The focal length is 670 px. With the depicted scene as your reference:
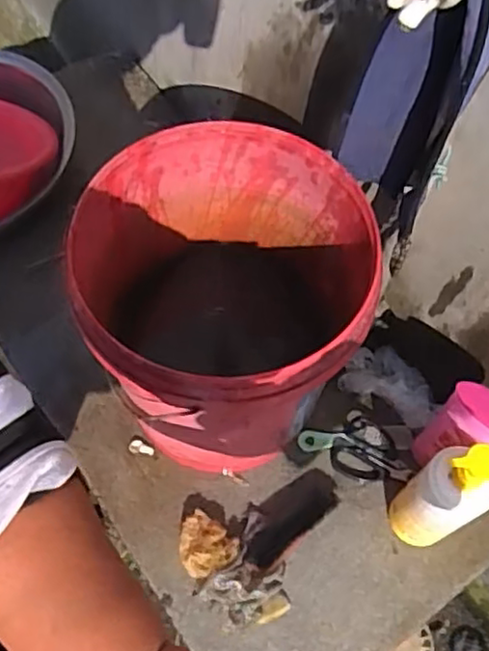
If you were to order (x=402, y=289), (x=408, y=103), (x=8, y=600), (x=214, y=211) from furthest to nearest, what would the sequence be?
(x=402, y=289)
(x=214, y=211)
(x=408, y=103)
(x=8, y=600)

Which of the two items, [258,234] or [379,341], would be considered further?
[379,341]

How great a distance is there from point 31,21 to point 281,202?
1.494 m

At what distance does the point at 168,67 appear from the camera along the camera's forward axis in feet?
4.123

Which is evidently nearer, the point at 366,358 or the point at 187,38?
the point at 366,358

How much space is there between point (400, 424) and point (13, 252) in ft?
2.187

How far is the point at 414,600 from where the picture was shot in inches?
34.43

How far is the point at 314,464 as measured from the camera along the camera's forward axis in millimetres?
959

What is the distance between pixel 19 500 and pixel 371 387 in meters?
0.741

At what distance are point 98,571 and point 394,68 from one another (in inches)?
19.81

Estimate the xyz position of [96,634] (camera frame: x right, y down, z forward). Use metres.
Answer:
(-0.066, 0.138, 0.298)

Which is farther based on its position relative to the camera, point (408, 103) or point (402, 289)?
point (402, 289)

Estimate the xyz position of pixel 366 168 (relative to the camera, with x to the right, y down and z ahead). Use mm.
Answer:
(133, -171, 739)

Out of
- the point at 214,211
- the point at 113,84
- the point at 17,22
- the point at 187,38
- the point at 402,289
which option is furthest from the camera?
the point at 17,22

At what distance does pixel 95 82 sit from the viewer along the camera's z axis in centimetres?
141.9

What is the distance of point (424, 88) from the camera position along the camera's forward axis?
0.631m

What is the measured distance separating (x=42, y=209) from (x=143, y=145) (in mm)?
469

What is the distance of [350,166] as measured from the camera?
74.6 cm

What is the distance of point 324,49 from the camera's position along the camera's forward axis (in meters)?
0.839

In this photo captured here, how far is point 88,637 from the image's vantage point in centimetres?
29.7

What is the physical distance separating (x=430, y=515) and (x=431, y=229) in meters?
0.339

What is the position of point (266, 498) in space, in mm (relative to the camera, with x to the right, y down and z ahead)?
(31, 240, 933)

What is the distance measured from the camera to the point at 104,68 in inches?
54.55
